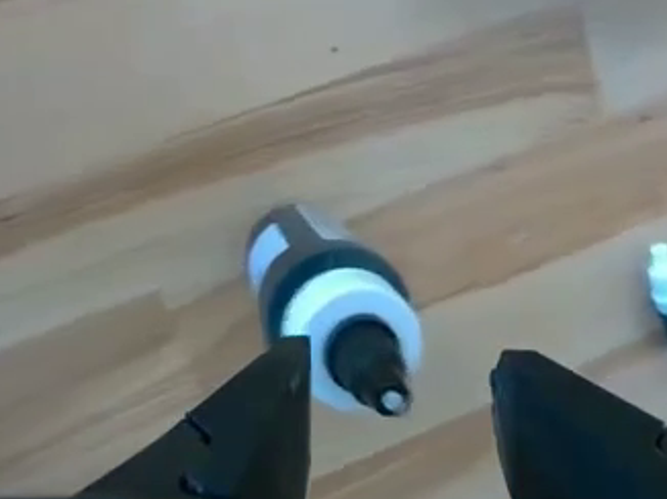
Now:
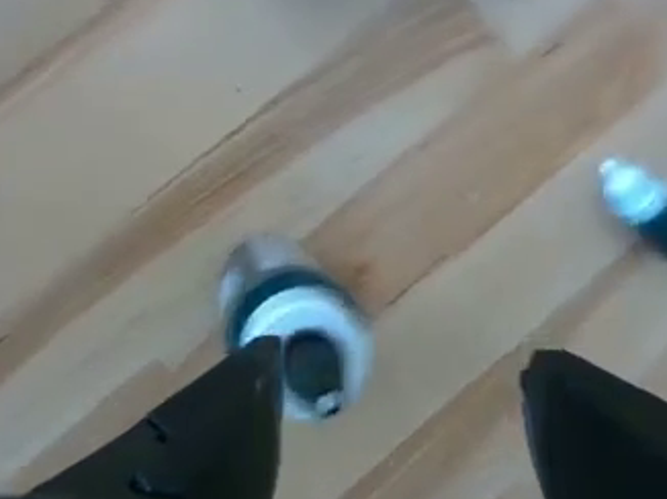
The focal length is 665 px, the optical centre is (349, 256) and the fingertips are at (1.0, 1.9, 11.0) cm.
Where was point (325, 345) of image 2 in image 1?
[390, 337]
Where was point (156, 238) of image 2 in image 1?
[197, 170]
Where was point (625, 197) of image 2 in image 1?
[665, 284]
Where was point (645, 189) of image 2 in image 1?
out of view
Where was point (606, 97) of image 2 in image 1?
out of view
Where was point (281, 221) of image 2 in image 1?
[327, 197]
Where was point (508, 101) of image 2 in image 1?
[587, 154]
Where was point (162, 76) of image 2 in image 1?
[262, 9]
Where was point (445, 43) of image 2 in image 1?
[548, 76]
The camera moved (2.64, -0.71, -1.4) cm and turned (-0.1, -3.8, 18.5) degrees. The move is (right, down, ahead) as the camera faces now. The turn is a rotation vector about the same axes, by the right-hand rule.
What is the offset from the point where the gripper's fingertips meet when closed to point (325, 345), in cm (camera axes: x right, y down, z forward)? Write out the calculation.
Match in image 1: (390, 337)
Lens distortion: small
Without the rotation = (390, 337) rotated by (0.1, 3.8, -18.5) degrees = (457, 312)
Shift in x = 457 - 325 = 132 px
Pixels from centre = 457 - 349 = 108 px
Depth = (focal length * move right - pixels from centre * move ahead) / shift = (665 * 2.64 - 108 * (-1.4)) / 132 = (1755.6 - (-151.2)) / 132 = 1906.8 / 132 = 14.4 cm
Right of the camera = (x - centre x) * depth / focal length = (325 - 349) * 14.4 / 665 = -0.5 cm
Down from the camera = (y - centre y) * depth / focal length = (345 - 256) * 14.4 / 665 = 1.9 cm
From the fingertips = (right, down, depth) - fingertips = (-0.5, 1.9, 14.4) - (1.0, 1.9, 11.0) = (-1.5, 0.0, 3.4) cm
Is that point where the fingertips would close? no
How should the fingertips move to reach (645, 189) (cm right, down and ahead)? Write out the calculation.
Match in image 1: out of view, so can't triangulate
Depth ~ 24.7 cm
Right of the camera = (x - centre x) * depth / focal length = (645 - 349) * 24.7 / 665 = 11.0 cm
Down from the camera = (y - centre y) * depth / focal length = (189 - 256) * 24.7 / 665 = -2.5 cm
From the fingertips = (right, down, depth) - fingertips = (11.0, -2.5, 24.7) - (1.0, 1.9, 11.0) = (10.0, -4.4, 13.7) cm
Is that point where the fingertips would close? no
